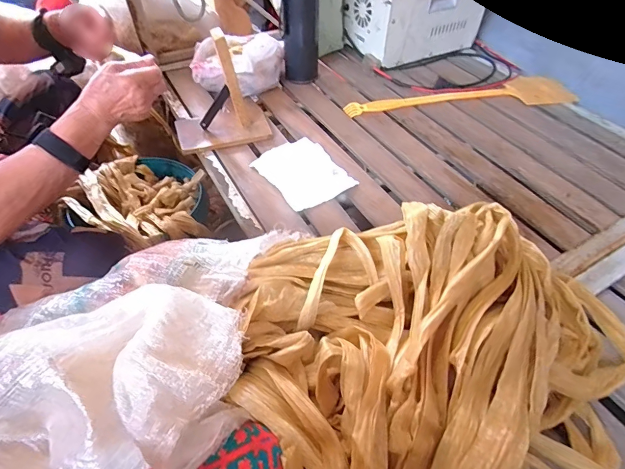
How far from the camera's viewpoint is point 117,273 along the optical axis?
0.404 meters

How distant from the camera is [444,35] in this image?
0.888 m

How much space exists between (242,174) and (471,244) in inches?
15.47

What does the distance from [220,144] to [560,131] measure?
2.174ft

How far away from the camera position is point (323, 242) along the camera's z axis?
45.8 centimetres

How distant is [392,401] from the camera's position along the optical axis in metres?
0.334

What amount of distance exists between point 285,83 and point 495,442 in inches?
30.65

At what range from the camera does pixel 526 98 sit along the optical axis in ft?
2.568

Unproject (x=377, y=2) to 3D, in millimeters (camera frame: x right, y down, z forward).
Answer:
(143, -516, 804)

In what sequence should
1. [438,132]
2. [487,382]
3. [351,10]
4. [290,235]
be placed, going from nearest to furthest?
[487,382] → [290,235] → [438,132] → [351,10]

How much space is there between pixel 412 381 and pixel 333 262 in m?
0.172

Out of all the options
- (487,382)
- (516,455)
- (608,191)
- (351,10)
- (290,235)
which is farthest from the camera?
(351,10)

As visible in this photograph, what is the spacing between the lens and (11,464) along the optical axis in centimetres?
38.0

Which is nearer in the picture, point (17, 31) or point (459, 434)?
point (459, 434)

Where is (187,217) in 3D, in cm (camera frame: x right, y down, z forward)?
(-23.9, -3.3, 69.2)

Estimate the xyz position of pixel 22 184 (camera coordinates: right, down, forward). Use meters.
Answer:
(-0.353, -0.061, 0.440)

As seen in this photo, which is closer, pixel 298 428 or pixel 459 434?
pixel 459 434

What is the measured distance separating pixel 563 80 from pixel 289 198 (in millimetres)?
758

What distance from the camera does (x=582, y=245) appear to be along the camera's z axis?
1.763 ft

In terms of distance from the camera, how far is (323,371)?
36.6 cm

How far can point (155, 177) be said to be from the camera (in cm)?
79.7

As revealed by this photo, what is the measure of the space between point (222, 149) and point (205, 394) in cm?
48.6

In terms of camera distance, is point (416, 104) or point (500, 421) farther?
point (416, 104)
